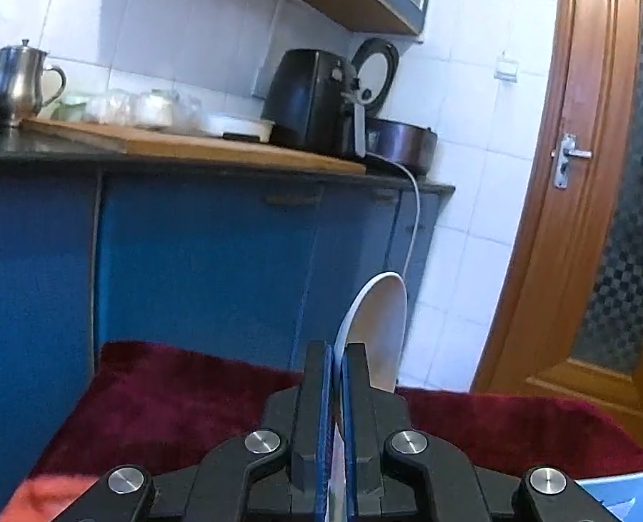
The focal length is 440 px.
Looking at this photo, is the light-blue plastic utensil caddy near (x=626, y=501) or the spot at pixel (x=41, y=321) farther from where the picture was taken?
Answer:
spot at pixel (x=41, y=321)
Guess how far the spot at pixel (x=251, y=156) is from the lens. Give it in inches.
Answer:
24.8
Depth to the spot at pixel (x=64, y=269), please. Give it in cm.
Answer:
44.2
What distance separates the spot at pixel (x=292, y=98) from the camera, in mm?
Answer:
1092
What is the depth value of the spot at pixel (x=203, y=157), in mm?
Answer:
548
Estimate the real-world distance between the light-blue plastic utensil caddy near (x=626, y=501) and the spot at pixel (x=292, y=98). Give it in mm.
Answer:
1101
